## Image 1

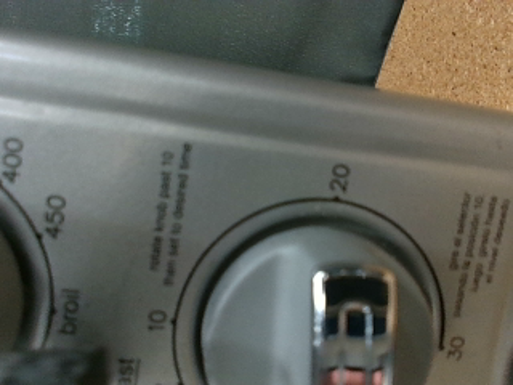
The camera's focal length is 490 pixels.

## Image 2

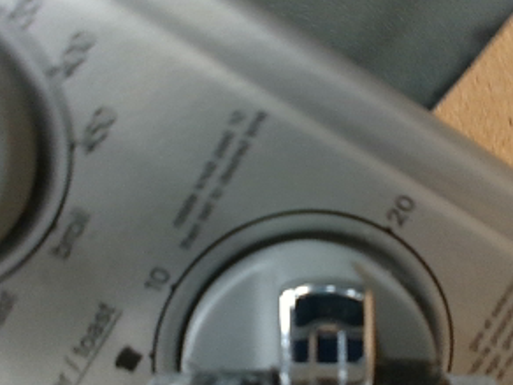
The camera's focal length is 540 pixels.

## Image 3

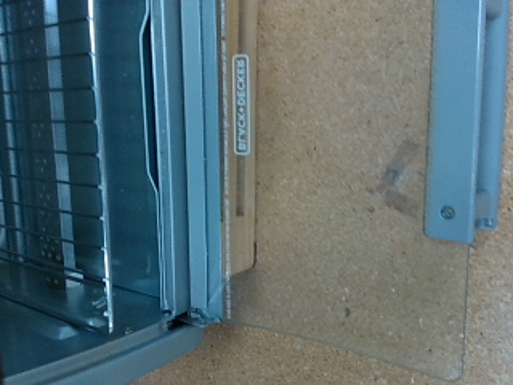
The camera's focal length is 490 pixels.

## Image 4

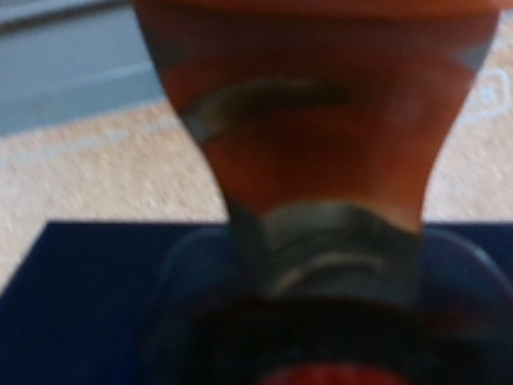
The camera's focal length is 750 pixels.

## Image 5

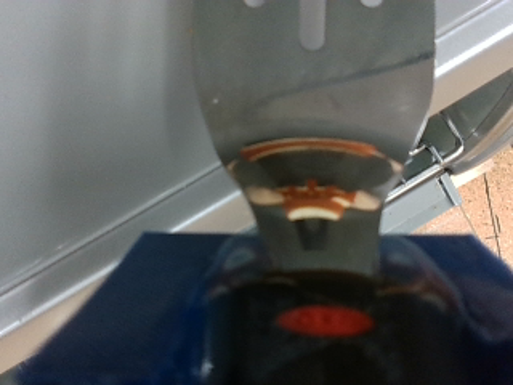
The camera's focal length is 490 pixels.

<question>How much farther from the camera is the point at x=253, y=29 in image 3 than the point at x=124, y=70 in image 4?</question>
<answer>19.5 cm</answer>
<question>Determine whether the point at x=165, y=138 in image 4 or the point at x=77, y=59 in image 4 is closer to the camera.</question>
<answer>the point at x=77, y=59 in image 4</answer>
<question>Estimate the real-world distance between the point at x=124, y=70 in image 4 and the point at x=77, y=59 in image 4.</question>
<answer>approx. 1.0 cm</answer>
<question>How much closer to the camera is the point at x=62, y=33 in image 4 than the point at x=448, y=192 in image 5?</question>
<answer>15.2 cm</answer>
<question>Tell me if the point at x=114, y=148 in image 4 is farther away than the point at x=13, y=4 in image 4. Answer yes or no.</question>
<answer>yes</answer>
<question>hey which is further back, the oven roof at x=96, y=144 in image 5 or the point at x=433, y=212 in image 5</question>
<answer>the point at x=433, y=212 in image 5</answer>
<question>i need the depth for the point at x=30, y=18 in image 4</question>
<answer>approx. 14.9 cm</answer>
